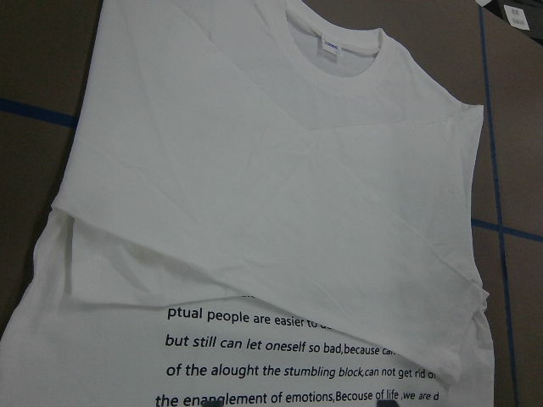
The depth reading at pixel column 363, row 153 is 47 cm.
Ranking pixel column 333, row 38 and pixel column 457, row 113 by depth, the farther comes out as pixel column 457, row 113.
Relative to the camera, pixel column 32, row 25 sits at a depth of 31 cm.
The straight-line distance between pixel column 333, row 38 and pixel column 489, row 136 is 31 cm.
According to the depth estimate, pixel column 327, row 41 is 48 cm from the camera.
